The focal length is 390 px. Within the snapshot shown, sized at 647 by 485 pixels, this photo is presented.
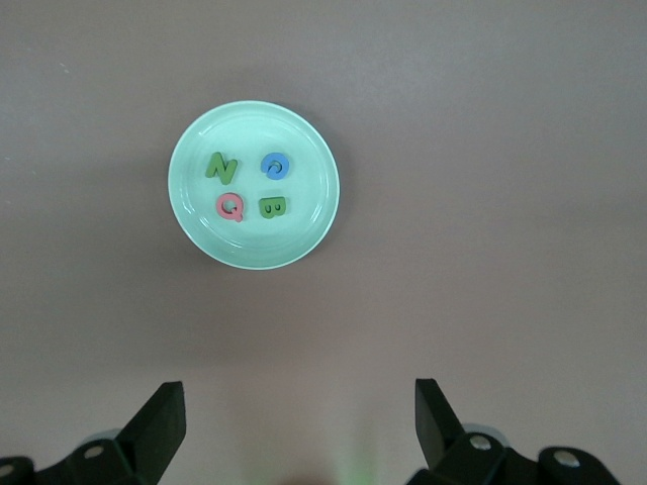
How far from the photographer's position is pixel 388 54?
43.5 cm

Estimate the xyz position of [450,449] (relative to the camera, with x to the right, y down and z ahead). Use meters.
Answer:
(0.033, 0.055, 0.104)

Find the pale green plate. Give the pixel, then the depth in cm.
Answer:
(304, 227), 48.9 cm

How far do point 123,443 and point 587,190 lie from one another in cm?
55.7

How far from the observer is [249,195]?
47.9cm

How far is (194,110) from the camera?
0.449 meters

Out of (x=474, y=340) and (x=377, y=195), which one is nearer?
(x=377, y=195)

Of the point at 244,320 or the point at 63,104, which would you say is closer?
the point at 63,104

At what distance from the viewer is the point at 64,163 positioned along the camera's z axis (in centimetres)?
46.2

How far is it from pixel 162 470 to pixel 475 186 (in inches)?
17.95

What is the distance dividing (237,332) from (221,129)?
0.271m

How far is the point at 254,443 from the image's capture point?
0.604m

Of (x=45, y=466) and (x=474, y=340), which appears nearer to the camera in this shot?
(x=474, y=340)

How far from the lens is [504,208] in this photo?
495 millimetres

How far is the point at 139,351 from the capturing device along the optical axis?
547mm

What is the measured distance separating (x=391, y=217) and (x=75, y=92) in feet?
1.300

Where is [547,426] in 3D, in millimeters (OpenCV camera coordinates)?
(349, 288, 610)

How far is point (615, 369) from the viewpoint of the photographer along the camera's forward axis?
578 mm
